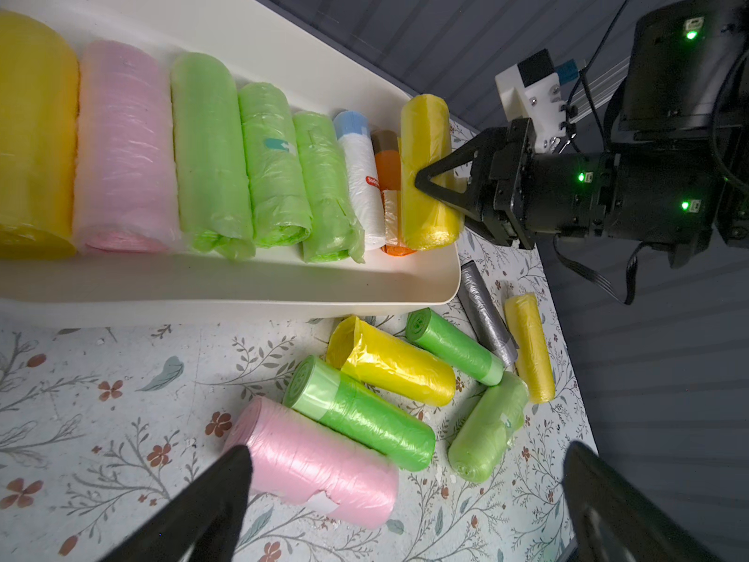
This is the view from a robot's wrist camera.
Distance of the green roll at [431, 332] relative to the pink roll at [313, 467] in mm? Answer: 178 mm.
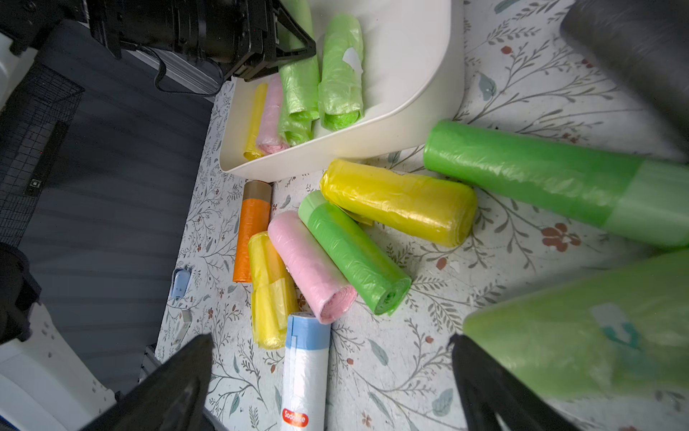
Distance of the orange roll at [254, 217] relative to the fat yellow roll at [424, 205] in mm? Answer: 265 mm.
